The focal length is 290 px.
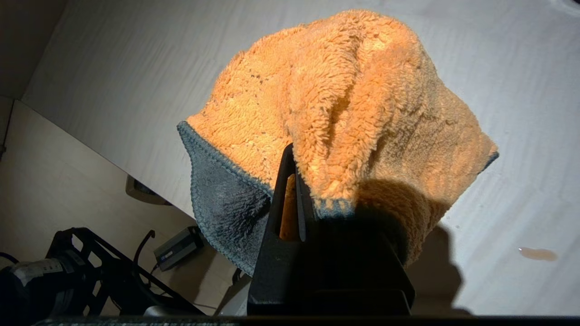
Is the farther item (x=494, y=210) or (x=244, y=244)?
(x=494, y=210)

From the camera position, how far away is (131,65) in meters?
0.46

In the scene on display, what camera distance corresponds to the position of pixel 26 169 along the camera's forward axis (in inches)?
72.45

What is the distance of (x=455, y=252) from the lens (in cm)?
27.9

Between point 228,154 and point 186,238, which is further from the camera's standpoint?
point 186,238

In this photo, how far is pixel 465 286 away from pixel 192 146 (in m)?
0.28

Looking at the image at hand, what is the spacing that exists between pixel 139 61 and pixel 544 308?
1.886 ft

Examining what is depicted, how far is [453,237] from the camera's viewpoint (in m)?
0.28

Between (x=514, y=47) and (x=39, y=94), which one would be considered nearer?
(x=514, y=47)

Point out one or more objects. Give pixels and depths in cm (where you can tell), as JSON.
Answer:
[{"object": "orange cloth", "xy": [344, 104]}, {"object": "tabletop", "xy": [136, 68], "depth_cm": 45.2}]

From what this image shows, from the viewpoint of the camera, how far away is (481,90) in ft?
0.95

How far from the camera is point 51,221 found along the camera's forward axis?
5.600 feet

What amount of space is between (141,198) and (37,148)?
1247mm

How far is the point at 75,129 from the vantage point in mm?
480

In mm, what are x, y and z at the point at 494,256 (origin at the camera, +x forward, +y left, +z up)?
(269, -190, -86)

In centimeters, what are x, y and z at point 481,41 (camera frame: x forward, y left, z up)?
(29.7, -19.7, 12.6)

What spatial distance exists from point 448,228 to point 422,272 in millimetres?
51

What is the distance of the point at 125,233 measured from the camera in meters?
1.47
